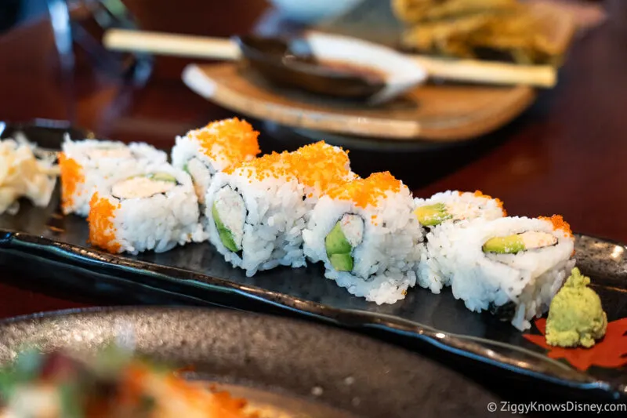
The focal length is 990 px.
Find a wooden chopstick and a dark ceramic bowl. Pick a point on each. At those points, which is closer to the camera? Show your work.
Wooden chopstick: at (429, 63), depth ≈ 51.6 cm
Dark ceramic bowl: at (324, 77), depth ≈ 45.5 cm
Comparison: 45.5 < 51.6
Closer: dark ceramic bowl
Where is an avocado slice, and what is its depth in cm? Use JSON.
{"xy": [338, 249], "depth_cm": 33.0}
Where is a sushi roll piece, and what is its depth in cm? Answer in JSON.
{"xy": [367, 238], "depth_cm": 32.6}
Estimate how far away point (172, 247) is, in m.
0.353
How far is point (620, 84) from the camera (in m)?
0.560
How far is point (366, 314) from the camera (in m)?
0.315
